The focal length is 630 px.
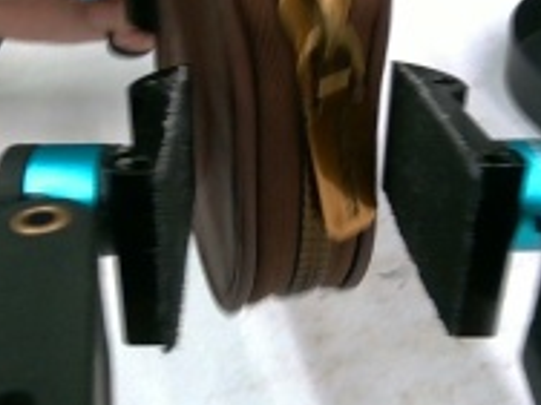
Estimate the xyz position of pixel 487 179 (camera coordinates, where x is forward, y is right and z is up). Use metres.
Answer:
(0.085, 0.029, 0.003)

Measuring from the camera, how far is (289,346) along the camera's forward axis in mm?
232

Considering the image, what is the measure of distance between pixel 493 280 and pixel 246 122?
0.146ft

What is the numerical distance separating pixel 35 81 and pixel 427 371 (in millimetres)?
297

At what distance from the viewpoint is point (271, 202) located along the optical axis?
10.8 cm

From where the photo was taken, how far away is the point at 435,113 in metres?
0.10

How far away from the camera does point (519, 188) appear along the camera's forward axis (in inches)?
3.35

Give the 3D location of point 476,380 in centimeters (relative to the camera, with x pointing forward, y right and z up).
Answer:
(21.5, 6.8, -5.9)

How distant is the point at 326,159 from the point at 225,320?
0.489 ft

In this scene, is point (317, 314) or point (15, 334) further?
point (317, 314)

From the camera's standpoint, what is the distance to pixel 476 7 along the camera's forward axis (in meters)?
0.40

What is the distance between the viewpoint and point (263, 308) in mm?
245

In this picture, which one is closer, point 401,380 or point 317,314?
point 401,380

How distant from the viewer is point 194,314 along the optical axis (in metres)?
0.25

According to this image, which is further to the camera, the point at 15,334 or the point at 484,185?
the point at 484,185

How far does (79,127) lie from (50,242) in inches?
11.64

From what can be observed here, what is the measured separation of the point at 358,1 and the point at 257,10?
0.02 meters

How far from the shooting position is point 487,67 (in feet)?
1.13

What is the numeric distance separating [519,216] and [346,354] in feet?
0.49

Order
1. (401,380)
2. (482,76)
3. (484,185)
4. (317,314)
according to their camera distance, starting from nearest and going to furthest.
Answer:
(484,185) → (401,380) → (317,314) → (482,76)

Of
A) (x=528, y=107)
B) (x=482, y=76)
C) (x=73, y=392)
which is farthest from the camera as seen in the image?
(x=482, y=76)

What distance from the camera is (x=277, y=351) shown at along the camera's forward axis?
23.1 centimetres

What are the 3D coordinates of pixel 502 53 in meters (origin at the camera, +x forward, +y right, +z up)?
(0.354, 0.131, 0.085)
